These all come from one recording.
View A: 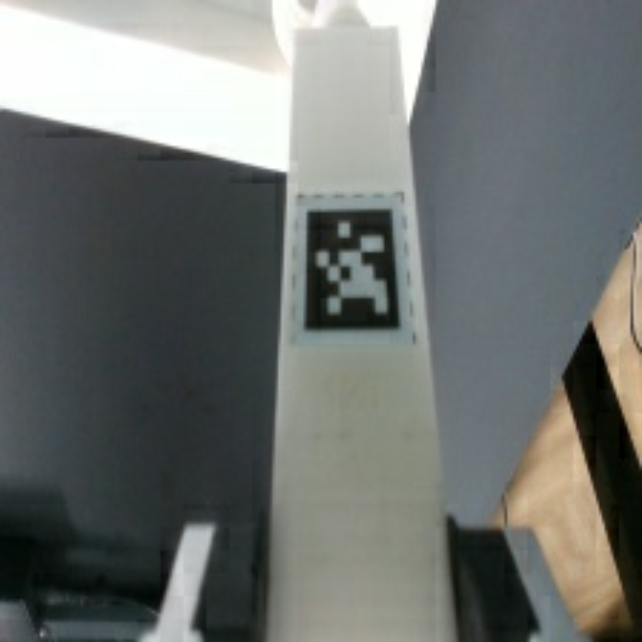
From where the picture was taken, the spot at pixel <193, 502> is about three hundred eighty-two millimetres away.
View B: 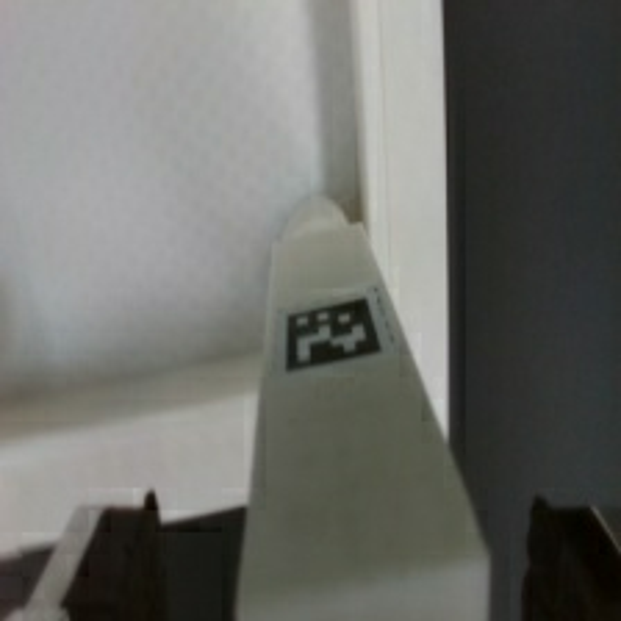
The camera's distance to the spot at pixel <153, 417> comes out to one hundred seventy millimetres.
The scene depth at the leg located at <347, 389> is eighty-four millimetres.
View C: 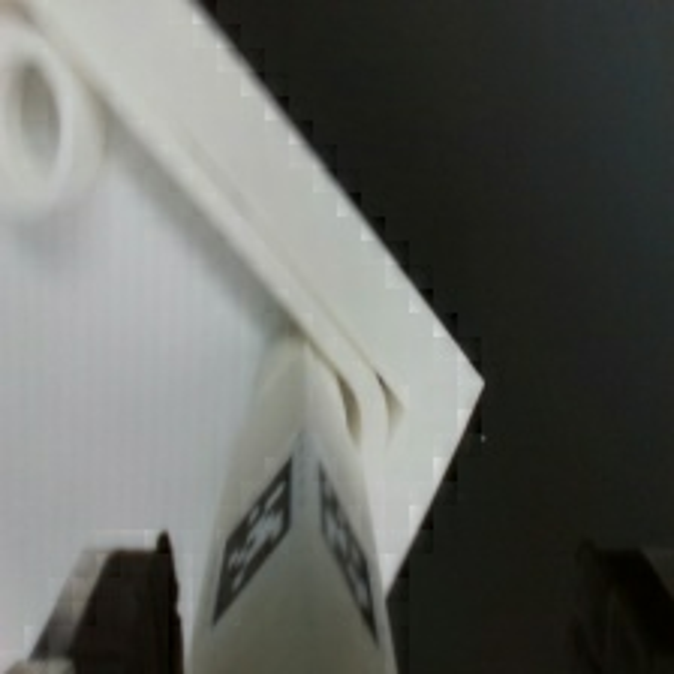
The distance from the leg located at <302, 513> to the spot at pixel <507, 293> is one hundred thirty-one millimetres.
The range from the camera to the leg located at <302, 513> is eighty-eight millimetres.
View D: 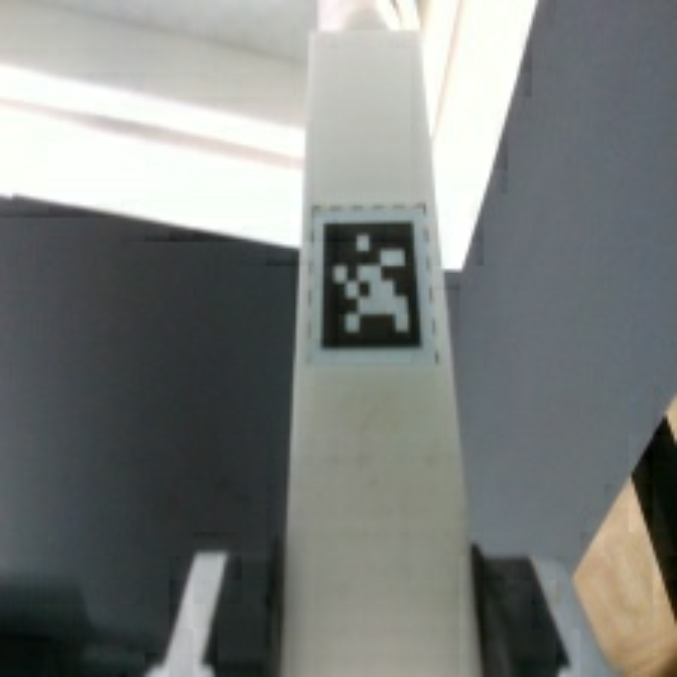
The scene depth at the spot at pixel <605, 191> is two hundred twenty-one millimetres.
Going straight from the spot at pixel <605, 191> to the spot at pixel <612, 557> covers two thousand two hundred forty-seven millimetres.
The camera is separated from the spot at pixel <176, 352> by two hundred fifty-four millimetres.
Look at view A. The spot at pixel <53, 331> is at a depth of two hundred eighty-nine millimetres.
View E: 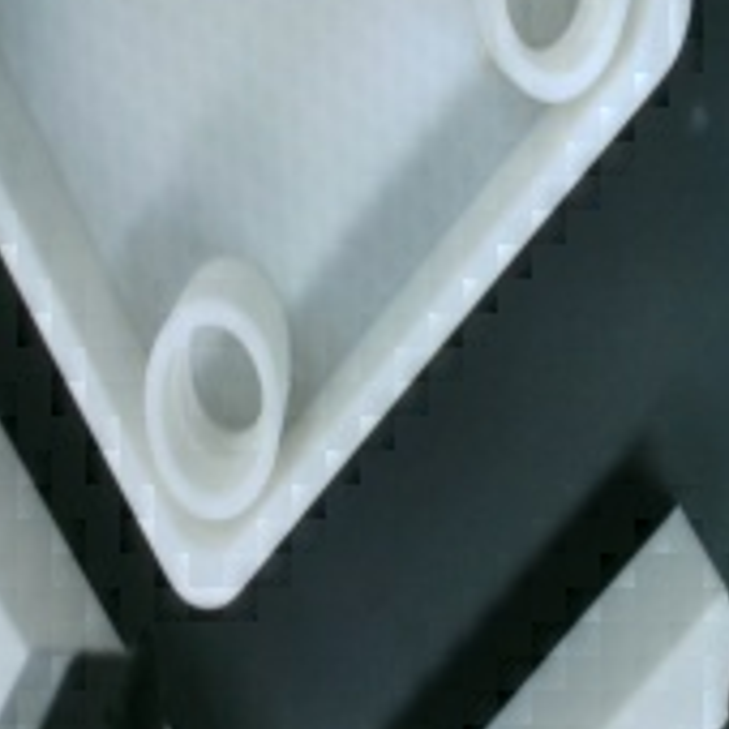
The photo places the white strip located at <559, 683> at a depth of two hundred one millimetres.
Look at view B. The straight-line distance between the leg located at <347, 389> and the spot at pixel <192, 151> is one hundred seventeen millimetres.
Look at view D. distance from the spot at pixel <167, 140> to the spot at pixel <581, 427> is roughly two hundred fifty-three millimetres
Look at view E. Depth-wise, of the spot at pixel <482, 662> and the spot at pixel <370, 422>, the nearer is the spot at pixel <370, 422>.
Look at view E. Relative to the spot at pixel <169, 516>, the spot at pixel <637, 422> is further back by twenty-seven millimetres.
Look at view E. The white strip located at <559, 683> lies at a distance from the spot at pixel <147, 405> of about one hundred twenty-five millimetres.
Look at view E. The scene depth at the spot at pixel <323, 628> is two hundred eleven millimetres.
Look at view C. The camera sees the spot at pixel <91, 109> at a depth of one hundred fifty millimetres.
